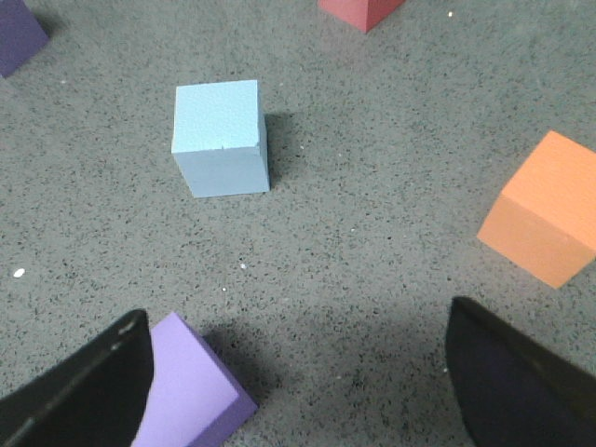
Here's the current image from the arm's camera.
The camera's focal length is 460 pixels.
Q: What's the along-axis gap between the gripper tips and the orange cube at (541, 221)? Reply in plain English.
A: Along the gripper's pointing direction, the orange cube at (541, 221) lies ahead of the fingertips by 0.150 meters.
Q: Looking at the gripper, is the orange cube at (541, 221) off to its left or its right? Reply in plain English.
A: In this image, the orange cube at (541, 221) sits on the gripper's right.
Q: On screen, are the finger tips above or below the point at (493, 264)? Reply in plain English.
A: In the image, the finger tips are below the point at (493, 264).
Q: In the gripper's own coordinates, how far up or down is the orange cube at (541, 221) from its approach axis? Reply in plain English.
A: The gripper's vertical error to the orange cube at (541, 221), expressed in its own frame, is 0.027 meters down.
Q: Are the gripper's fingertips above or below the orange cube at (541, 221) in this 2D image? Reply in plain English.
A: In the 2D image, the gripper's fingertips are below the orange cube at (541, 221).
